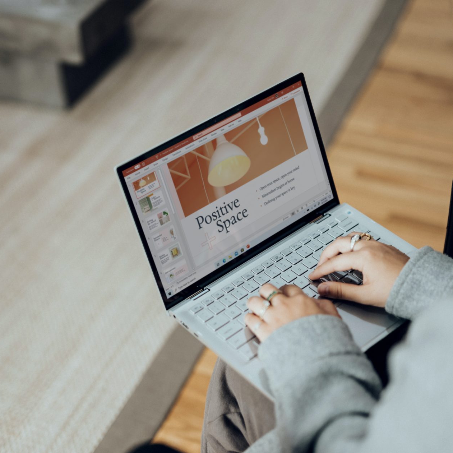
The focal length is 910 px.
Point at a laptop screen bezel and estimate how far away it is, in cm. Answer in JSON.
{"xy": [256, 247], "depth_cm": 118.5}
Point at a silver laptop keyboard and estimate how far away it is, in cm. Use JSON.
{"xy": [278, 275], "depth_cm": 115.4}
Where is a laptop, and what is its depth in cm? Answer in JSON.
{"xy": [245, 220], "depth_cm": 116.8}
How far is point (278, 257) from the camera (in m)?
1.18
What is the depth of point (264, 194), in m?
1.18
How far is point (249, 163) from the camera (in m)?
1.15
